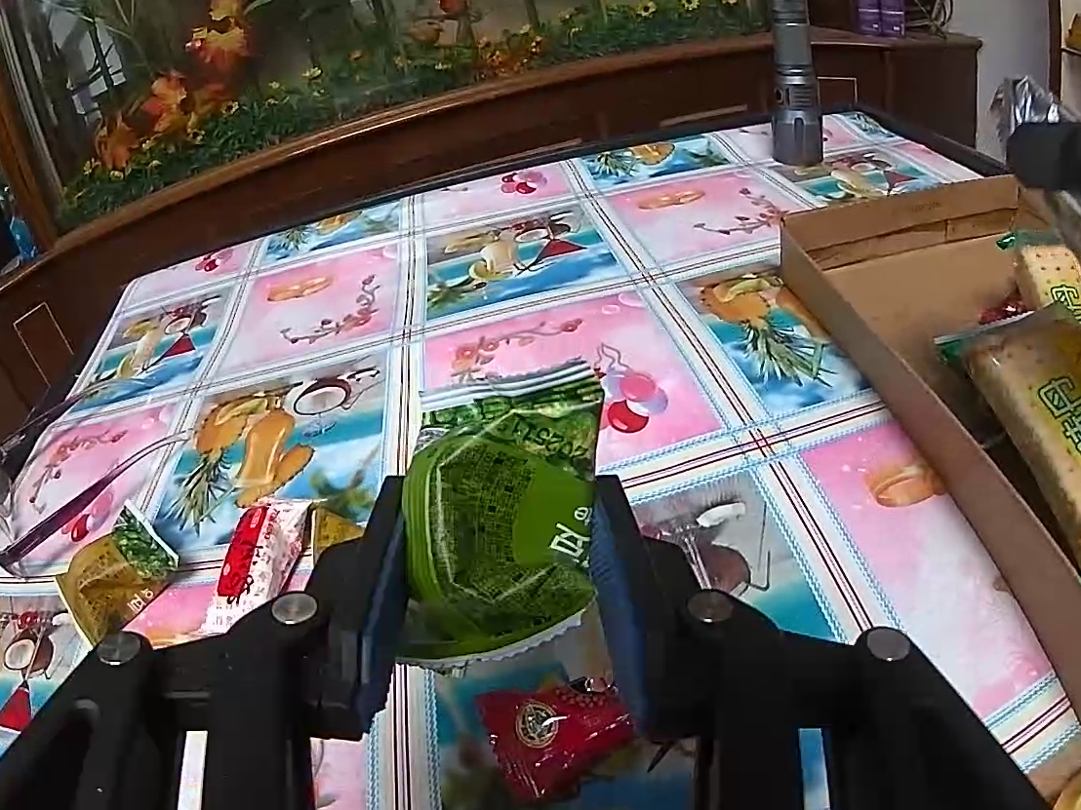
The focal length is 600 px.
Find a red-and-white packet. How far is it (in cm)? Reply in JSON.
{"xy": [257, 562], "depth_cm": 20.0}
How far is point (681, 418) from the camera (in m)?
0.245
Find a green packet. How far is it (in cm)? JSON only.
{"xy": [505, 509], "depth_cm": 10.3}
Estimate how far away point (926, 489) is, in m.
0.178
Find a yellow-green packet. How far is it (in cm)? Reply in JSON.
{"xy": [115, 572], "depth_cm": 19.8}
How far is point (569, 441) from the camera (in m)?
0.108
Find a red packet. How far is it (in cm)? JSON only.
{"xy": [554, 733], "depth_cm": 13.6}
